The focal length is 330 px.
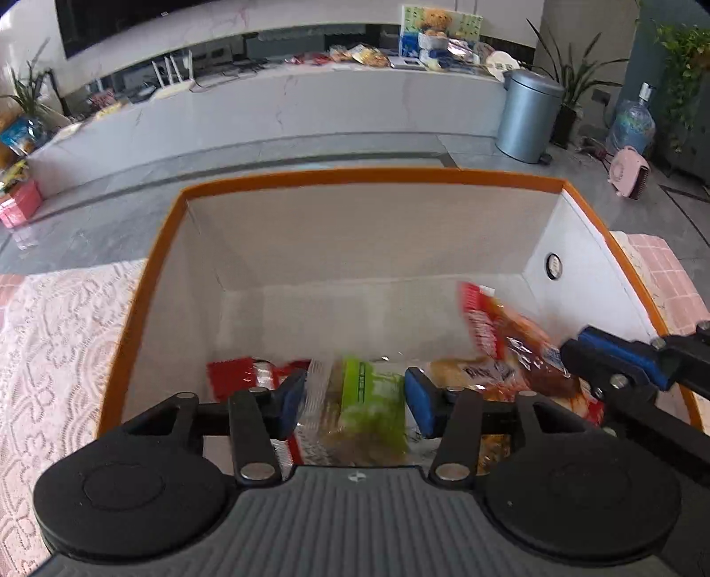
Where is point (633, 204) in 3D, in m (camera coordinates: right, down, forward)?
(1.347, -0.448, 1.144)

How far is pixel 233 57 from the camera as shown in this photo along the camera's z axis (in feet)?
3.820

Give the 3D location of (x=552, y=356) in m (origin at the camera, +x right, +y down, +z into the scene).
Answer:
(0.116, 0.035, 0.169)

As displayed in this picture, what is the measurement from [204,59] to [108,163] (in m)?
0.679

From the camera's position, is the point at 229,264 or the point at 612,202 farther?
the point at 612,202

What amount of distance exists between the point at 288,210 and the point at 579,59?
1984mm

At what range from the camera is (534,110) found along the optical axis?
3.482 ft

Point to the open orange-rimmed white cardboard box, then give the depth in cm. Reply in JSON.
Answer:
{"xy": [355, 176], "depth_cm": 20.6}

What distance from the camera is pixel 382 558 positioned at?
0.042m

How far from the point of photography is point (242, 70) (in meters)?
1.167

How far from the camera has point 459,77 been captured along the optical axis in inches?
44.51

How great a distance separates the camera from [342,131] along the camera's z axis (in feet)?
4.336

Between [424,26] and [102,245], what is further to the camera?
[424,26]

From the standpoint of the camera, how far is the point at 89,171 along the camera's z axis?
1.176 m

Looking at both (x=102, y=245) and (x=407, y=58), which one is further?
(x=407, y=58)

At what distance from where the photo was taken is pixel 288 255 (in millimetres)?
256

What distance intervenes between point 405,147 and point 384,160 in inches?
5.92

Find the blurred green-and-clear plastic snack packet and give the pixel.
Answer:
(371, 400)

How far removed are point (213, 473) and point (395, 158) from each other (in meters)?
1.296
